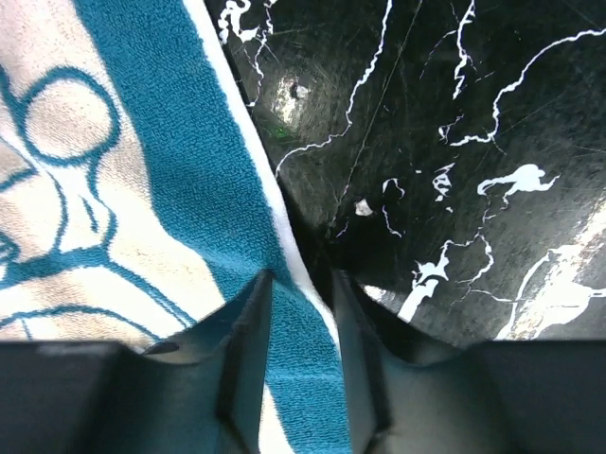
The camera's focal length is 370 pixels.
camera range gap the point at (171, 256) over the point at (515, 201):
5 cm
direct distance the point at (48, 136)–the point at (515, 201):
20 cm
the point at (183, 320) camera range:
19 cm
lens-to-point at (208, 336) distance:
8 cm
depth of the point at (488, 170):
13 cm
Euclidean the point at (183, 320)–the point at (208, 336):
11 cm
